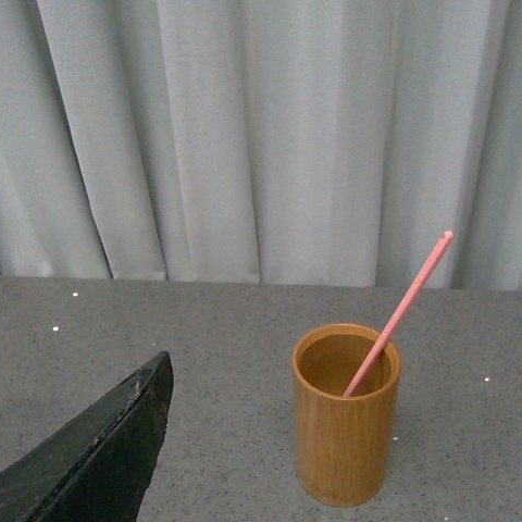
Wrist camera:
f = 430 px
The wooden holder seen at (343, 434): nearer than 13 inches to the end effector's fingertips?
Yes.

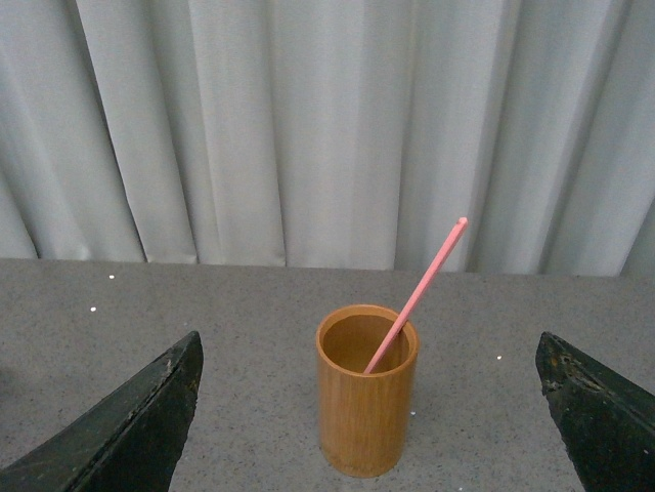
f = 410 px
The salmon-pink chopstick: nearer than 5 inches to the end effector's fingertips?
No.

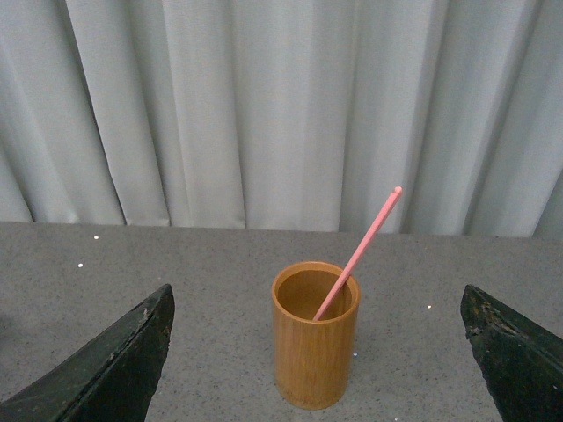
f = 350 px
The salmon-pink chopstick: nearer than 20 inches to the end effector's fingertips?
Yes.

